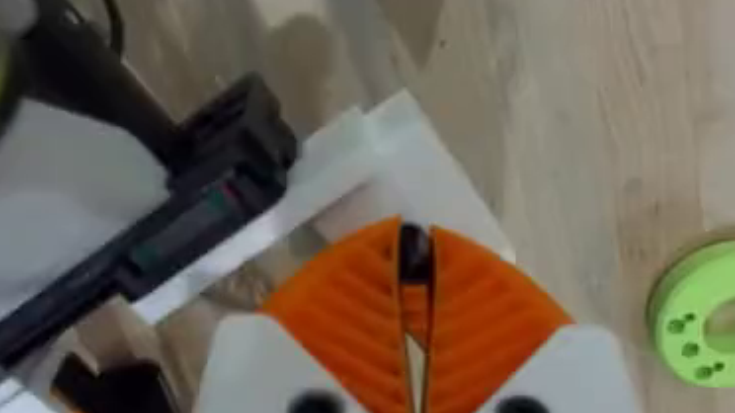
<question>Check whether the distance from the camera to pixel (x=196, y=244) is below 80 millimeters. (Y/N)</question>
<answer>N</answer>
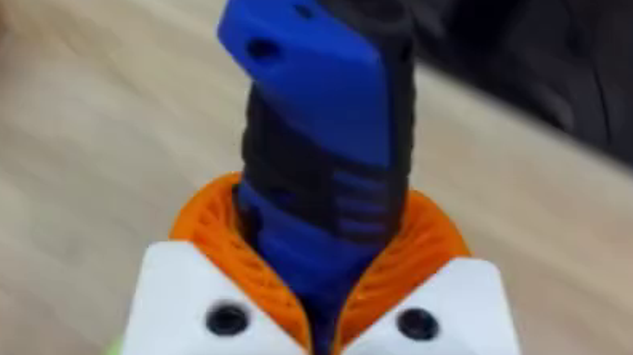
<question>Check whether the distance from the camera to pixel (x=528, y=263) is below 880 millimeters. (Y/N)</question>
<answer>Y</answer>
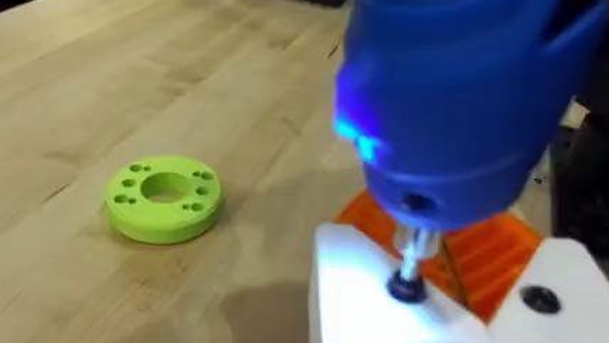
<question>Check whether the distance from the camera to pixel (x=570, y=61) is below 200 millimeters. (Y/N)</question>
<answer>Y</answer>
